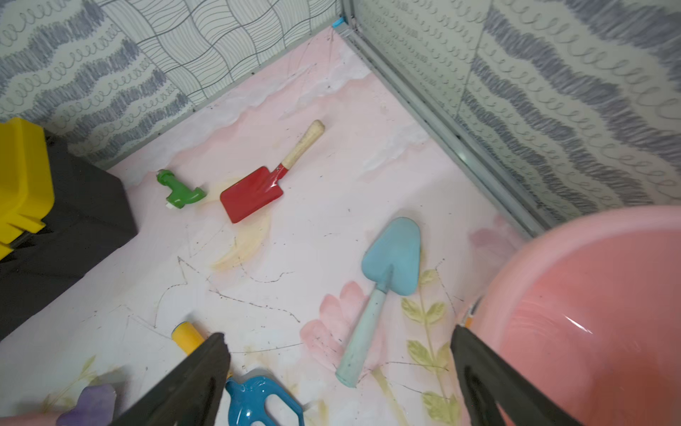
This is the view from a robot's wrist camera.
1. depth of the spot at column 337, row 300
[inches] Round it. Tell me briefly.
The spot at column 337, row 300 sits about 13 inches away.
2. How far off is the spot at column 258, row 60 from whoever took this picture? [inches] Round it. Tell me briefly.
Roughly 21 inches from the viewpoint.
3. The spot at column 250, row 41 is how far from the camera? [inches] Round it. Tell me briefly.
About 19 inches from the camera.
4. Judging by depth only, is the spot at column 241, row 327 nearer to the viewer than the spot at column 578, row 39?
No.
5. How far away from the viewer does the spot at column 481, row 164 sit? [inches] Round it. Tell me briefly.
It's roughly 15 inches from the lens.
